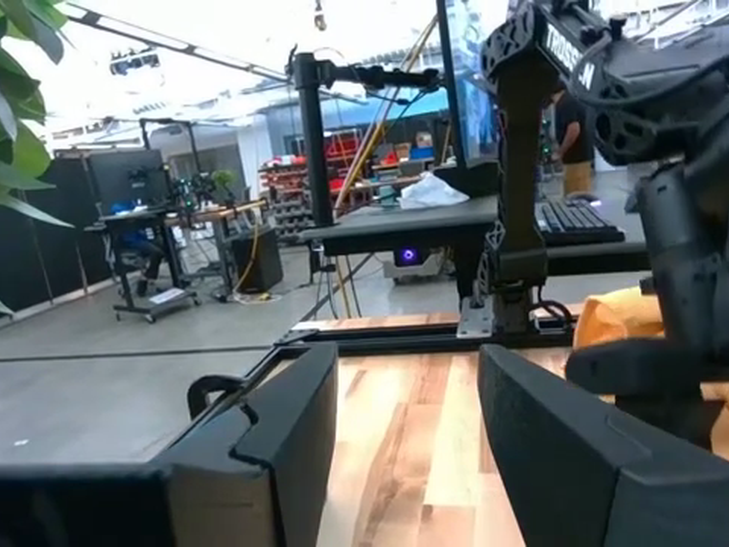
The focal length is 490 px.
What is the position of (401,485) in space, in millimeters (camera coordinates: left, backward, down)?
(-34, -444, 192)

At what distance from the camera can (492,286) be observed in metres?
0.692

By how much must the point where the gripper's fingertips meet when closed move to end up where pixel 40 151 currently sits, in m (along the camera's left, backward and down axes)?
(0.159, -0.115, -0.076)

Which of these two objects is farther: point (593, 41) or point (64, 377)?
point (64, 377)

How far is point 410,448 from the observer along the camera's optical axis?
1.634 feet

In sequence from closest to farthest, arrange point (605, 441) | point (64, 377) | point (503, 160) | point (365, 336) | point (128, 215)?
1. point (605, 441)
2. point (503, 160)
3. point (365, 336)
4. point (64, 377)
5. point (128, 215)

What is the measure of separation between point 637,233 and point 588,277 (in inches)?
5.78

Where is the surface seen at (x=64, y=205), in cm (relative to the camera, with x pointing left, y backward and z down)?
(270.2, -439.8, -60.9)

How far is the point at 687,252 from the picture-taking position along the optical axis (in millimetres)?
275

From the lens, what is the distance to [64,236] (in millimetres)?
4733

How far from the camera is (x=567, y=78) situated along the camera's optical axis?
0.401 meters

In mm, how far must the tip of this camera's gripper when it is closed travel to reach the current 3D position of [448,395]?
507

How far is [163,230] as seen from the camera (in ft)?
15.030

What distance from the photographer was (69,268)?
15.624ft

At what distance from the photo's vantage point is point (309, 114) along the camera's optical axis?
3.449 feet

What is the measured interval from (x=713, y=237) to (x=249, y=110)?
519.6 centimetres

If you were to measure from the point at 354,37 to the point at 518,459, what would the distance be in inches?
194.49

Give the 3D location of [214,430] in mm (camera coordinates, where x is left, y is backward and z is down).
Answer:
(20, -66, 21)

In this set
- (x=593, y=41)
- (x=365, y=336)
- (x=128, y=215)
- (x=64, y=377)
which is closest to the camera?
(x=593, y=41)

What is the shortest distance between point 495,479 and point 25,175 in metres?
0.408

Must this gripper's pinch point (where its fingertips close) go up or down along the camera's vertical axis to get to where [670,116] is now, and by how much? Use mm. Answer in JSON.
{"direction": "up", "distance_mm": 115}

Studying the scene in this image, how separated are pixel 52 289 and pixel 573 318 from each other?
5.154 meters

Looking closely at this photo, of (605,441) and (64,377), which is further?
(64,377)

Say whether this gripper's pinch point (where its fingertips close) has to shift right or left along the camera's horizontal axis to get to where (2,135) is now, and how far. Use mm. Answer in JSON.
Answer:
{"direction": "left", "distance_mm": 145}

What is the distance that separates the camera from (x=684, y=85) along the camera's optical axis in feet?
0.951

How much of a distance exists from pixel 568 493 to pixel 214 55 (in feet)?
17.517

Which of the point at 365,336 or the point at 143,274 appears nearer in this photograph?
the point at 365,336
